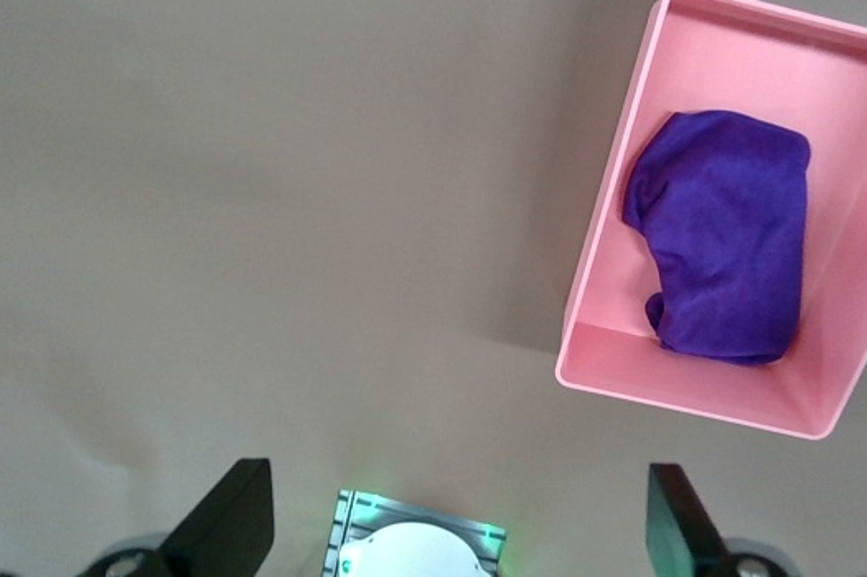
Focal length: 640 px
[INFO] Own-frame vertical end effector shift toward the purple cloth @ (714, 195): up
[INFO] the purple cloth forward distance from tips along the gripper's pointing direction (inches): 14.8
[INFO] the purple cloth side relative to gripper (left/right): right
